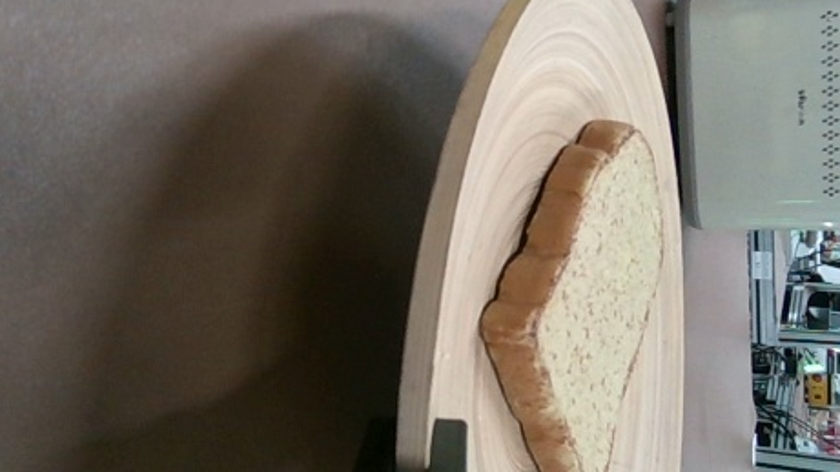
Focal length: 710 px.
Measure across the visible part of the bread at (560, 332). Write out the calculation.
True size ~ 12.7 cm
Opposite edges: (530, 452), (615, 122)
Size in the image = sqrt((615 - 530)**2 + (452 - 122)**2) = 341 px
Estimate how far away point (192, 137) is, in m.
0.183
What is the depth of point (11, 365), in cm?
14.2
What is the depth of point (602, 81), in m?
0.275
